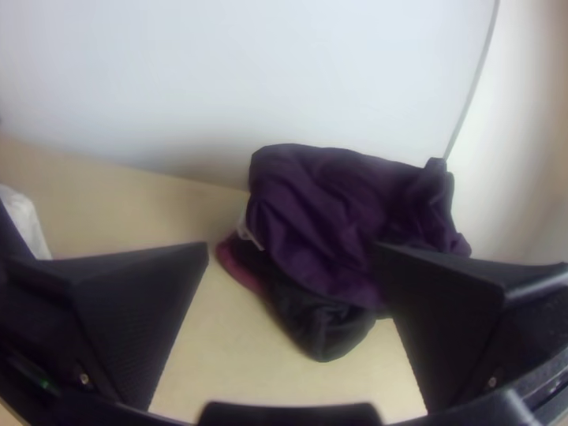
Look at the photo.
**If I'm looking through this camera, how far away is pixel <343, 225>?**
27 cm.

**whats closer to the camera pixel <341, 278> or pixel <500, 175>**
Pixel <341, 278>.

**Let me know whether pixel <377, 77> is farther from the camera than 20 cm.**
Yes.

